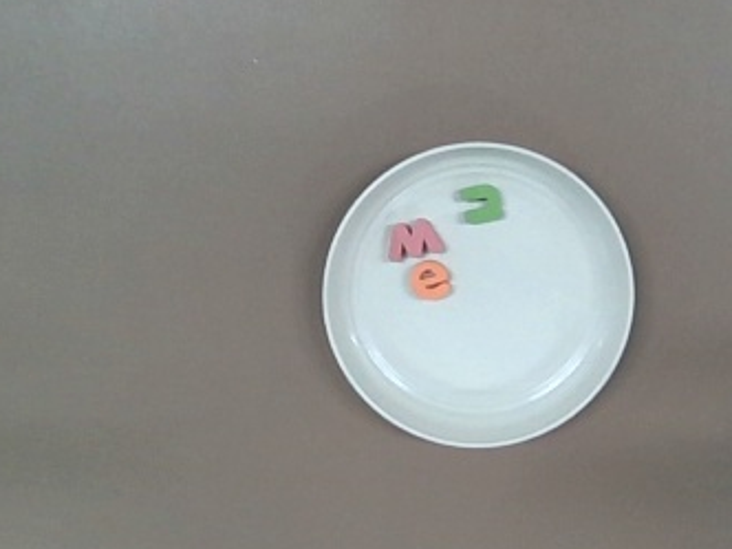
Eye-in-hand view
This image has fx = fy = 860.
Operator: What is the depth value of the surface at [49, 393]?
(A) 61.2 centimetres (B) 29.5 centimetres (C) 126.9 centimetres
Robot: A
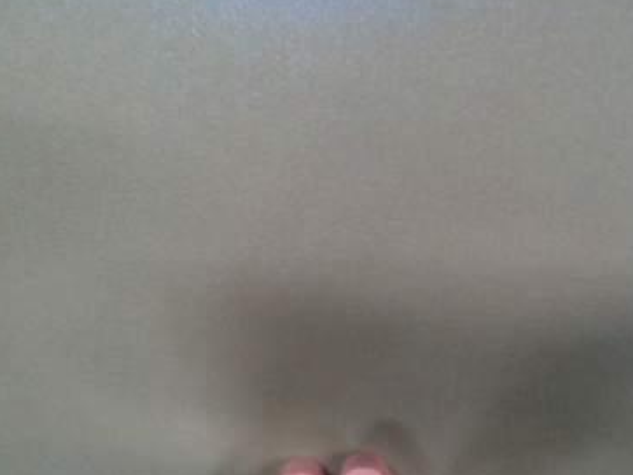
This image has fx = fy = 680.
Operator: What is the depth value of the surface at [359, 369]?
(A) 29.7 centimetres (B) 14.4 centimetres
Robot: B
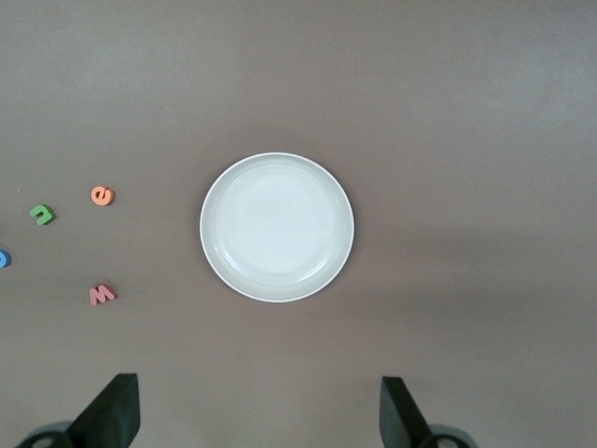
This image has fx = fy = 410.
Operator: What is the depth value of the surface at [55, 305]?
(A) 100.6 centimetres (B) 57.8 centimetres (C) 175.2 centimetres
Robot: B
